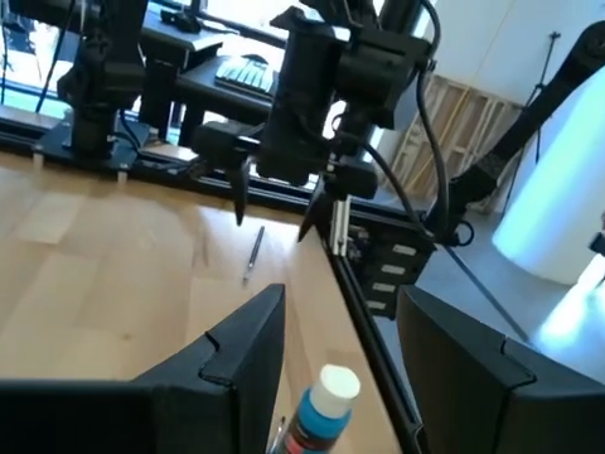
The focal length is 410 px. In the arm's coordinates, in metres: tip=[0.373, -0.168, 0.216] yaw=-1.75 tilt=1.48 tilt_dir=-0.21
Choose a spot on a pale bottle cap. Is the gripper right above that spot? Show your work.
Pale bottle cap: at (335, 384)
Going straight down, the gripper lands: below the image
Error right in the image ≈ 0.053 m
Error up in the image ≈ 0.098 m
Image right, in the arm's axes = (cos(yaw), sin(yaw)) = (cos(-1.75), sin(-1.75)) = (-0.178, -0.984)
Image up, in the arm's axes = (-sin(yaw), cos(yaw)) = (0.984, -0.178)
Move = error right * image right + error up * image up = 0.053 * (-0.178, -0.984) + 0.098 * (0.984, -0.178) = (0.087, -0.070) m
Target = tip + move = (0.373, -0.168) + (0.087, -0.070) = (0.460, -0.238) m
Distance to move = sqrt(0.087^2 + (-0.070)^2) = 0.112 m
Lined up (within 0.02 m)? 0.112 >= 0.02, so no
